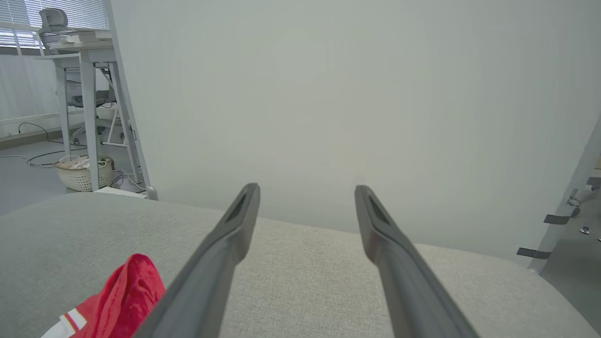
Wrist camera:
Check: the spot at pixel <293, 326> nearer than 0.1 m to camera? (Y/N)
N
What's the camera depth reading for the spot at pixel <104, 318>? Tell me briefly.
The spot at pixel <104, 318> sits about 0.19 m away.
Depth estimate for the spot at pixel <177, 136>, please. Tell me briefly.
The spot at pixel <177, 136> sits about 0.77 m away.
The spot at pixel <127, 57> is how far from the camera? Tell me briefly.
0.72 m from the camera.
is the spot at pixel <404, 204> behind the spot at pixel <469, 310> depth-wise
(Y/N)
Y
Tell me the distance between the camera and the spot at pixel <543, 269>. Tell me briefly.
Roughly 0.54 m from the viewpoint.
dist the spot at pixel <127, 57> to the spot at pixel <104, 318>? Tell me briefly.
Roughly 0.81 m.
